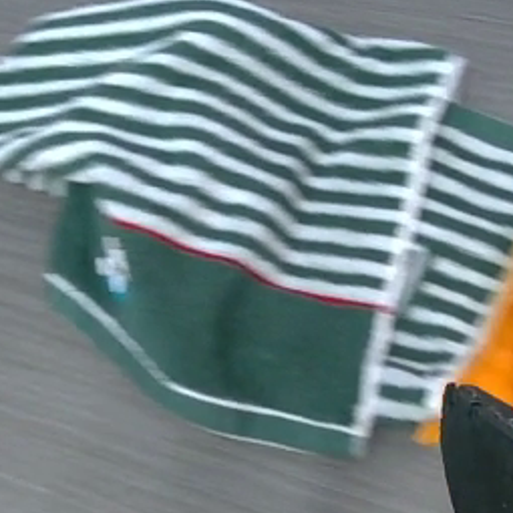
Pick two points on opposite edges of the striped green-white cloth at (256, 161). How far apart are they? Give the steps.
Actual size: about 22.7 cm
Opposite edges: (137, 379), (328, 31)
Size in pixels = sqrt((328 - 137)^2 + (379 - 31)^2) = 397 px
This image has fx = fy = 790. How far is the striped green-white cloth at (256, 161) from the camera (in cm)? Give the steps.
Distance = focal length * actual size / size in pixels = 790 * 22.7 / 397 = 45.2 cm
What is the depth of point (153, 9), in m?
0.45
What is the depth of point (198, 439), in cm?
42.6
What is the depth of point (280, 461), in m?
0.41
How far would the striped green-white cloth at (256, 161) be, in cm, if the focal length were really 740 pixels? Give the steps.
Distance = focal length * actual size / size in pixels = 740 * 22.7 / 397 = 42.3 cm
